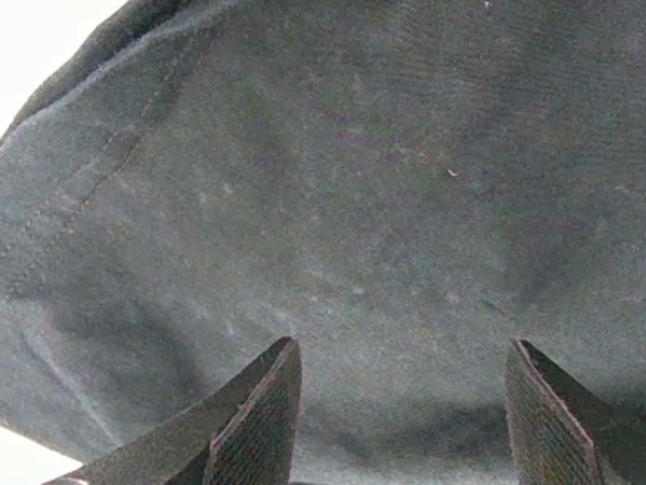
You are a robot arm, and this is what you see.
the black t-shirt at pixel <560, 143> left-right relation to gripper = Right.
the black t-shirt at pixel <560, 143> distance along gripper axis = 2.5 cm.
